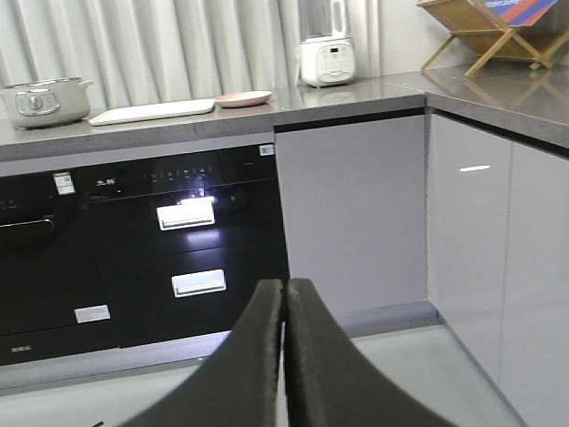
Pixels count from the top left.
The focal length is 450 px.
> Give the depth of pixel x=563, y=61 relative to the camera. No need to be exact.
60 inches
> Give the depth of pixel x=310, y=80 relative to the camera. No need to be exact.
69 inches
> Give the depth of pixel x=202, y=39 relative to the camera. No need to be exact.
71 inches
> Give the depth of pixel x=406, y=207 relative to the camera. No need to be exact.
58 inches
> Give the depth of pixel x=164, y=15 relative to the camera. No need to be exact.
69 inches
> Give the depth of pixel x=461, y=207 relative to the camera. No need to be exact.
48 inches
